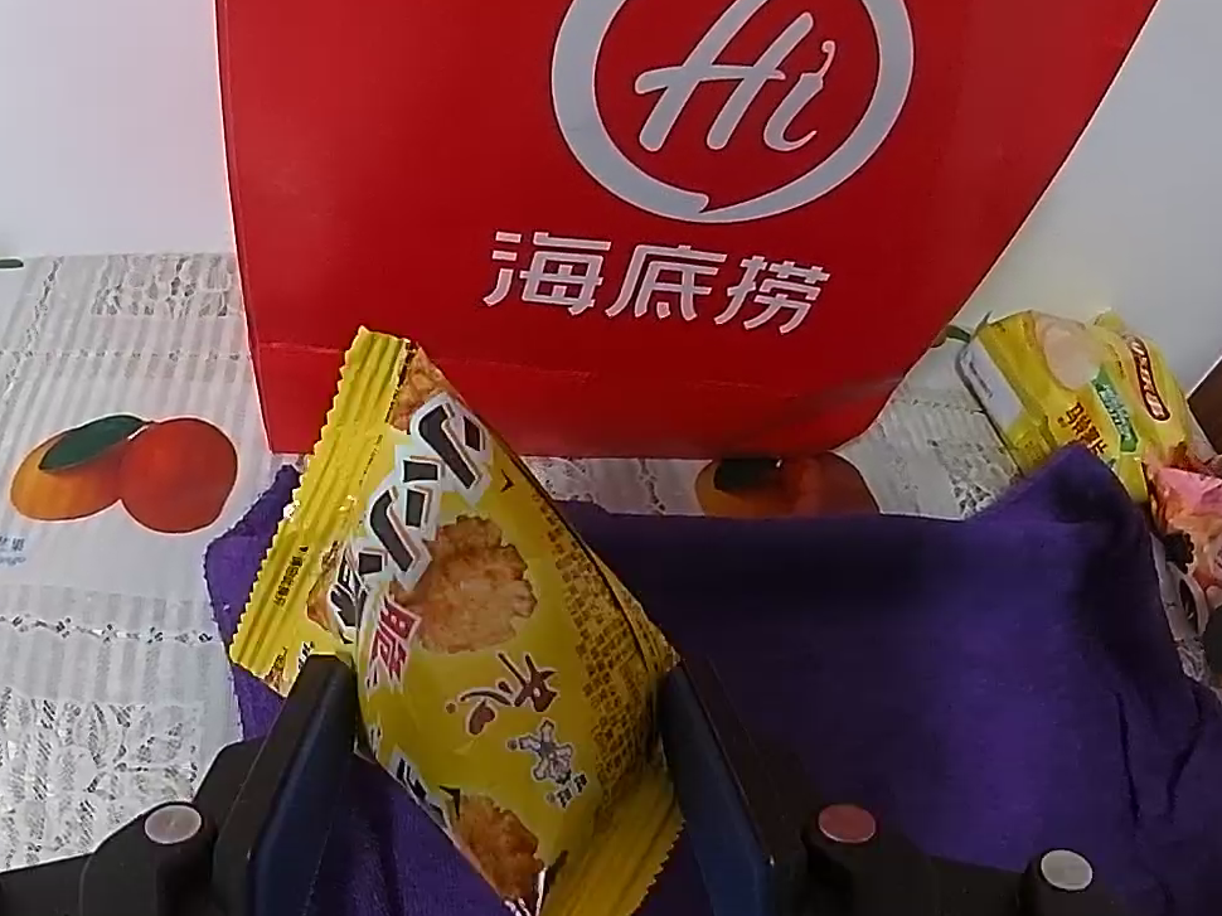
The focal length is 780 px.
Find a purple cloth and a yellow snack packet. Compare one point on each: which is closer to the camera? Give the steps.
Purple cloth: at (985, 681), depth: about 23.6 cm
Yellow snack packet: at (509, 663), depth: about 9.4 cm
Comparison: 9.4 < 23.6
Closer to the camera: yellow snack packet
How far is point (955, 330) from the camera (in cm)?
37.3
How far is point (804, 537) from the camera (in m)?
0.23
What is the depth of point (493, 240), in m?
0.19
